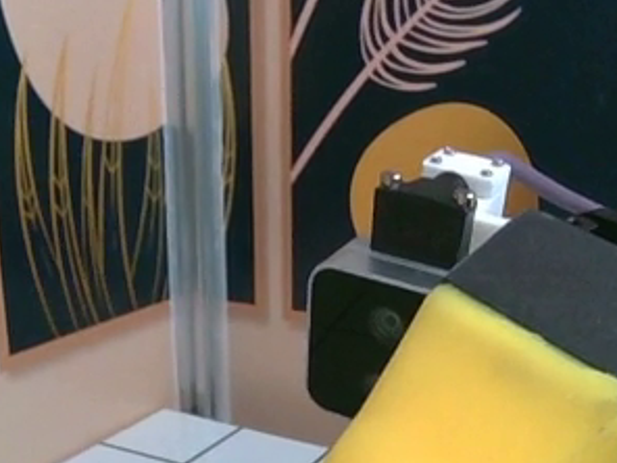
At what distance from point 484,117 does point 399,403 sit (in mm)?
642

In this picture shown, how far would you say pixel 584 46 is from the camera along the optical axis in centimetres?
66.6

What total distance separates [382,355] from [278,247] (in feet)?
2.090

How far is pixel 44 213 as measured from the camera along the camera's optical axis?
69.8 centimetres

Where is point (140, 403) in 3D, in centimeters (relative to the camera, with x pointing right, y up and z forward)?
(-16.7, -17.2, 81.9)

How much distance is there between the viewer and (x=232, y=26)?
0.814 meters

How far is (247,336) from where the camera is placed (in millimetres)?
863

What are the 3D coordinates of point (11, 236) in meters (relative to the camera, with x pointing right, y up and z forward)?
(-0.234, -0.006, 0.668)

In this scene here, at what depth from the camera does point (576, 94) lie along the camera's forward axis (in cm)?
67.6

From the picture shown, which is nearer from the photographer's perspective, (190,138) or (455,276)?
(455,276)

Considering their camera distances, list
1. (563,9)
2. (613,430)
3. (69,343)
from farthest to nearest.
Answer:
(69,343) → (563,9) → (613,430)

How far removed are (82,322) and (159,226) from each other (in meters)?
0.135

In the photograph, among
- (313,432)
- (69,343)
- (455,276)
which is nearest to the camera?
(455,276)

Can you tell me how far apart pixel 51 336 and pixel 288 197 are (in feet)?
0.847

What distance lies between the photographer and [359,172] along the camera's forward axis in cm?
77.8

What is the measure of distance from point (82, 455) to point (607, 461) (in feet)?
2.345

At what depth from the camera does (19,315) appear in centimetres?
68.0

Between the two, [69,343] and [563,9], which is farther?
[69,343]

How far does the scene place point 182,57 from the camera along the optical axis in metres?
0.822

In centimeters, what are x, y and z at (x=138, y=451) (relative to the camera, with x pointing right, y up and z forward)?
(-15.6, -20.2, 74.7)

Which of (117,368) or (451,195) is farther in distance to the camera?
(117,368)

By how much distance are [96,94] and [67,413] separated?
0.923ft

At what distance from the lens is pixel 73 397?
736 millimetres
